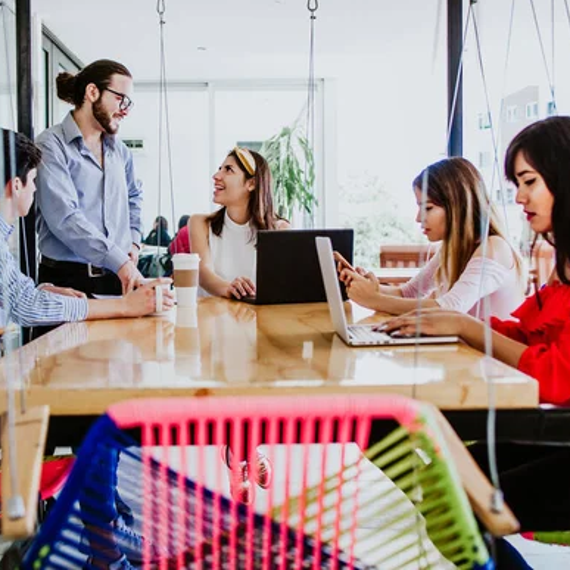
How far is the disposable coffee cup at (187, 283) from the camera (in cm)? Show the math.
Opposite edges: (185, 253), (185, 307)
Real size: about 14.9 cm
Size in the image = 307 - 253 = 54 px
Focal length: about 800 px
Depth = focal length * real size / size in the image = 800 * 14.9 / 54 = 220.7 cm
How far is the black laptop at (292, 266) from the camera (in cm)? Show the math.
Opposite edges: (256, 261), (353, 261)
Real size: about 28.6 cm
Size in the image = 353 - 256 = 97 px
Depth = focal length * real size / size in the image = 800 * 28.6 / 97 = 235.9 cm
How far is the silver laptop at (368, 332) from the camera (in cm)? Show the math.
Opposite edges: (315, 238), (451, 343)
Real size: about 34.2 cm
Size in the image = sqrt((451 - 315)^2 + (343 - 238)^2) = 172 px
Depth = focal length * real size / size in the image = 800 * 34.2 / 172 = 159.1 cm
